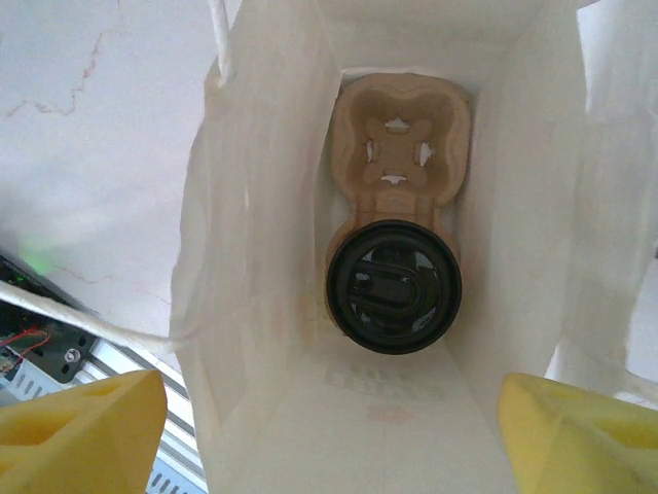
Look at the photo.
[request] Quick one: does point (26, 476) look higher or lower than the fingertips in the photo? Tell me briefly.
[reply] Point (26, 476) is lower in the photo.
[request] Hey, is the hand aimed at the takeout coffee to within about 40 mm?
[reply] nope
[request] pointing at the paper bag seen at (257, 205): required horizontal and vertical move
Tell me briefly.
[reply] Just 32 mm to the left and 10 mm up.
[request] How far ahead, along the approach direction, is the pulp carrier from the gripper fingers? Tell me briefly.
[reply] That'd be 292 mm.
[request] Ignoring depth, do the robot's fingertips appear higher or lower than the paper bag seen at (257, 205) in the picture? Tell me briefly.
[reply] The robot's fingertips are lower in the picture.
